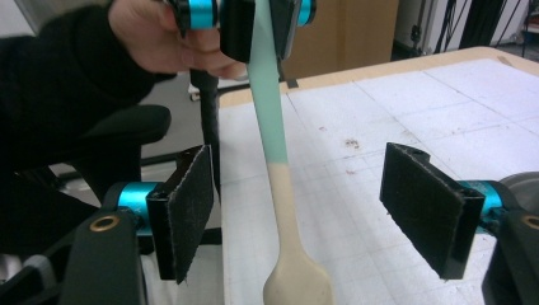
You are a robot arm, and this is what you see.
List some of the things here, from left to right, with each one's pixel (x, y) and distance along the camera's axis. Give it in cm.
black office chair: [117, 140], 37.0 cm
brown cardboard box: [343, 34], 177.9 cm

